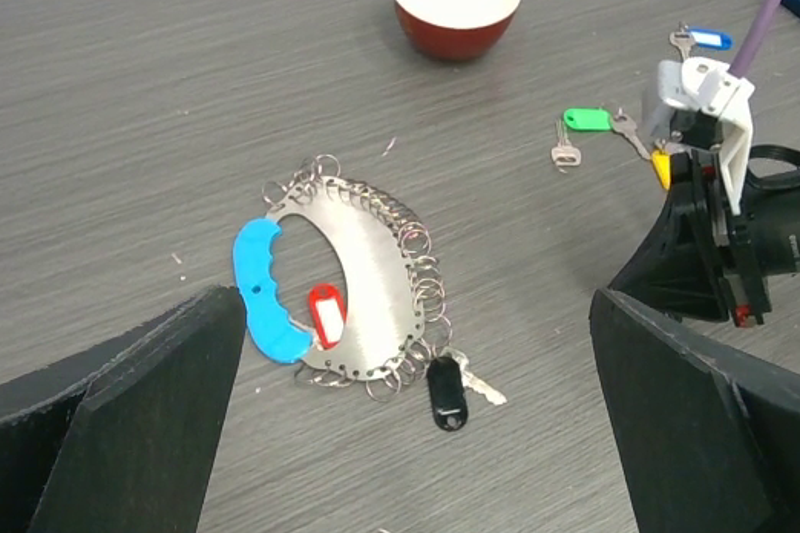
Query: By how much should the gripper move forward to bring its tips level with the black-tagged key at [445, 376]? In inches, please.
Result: 3.7 inches
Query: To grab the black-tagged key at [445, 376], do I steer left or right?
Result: right
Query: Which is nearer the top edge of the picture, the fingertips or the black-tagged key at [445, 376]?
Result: the fingertips
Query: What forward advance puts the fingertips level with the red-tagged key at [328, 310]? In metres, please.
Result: 0.136 metres
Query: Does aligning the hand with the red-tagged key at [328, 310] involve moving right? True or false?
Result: false
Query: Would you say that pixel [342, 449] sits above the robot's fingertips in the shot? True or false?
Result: false
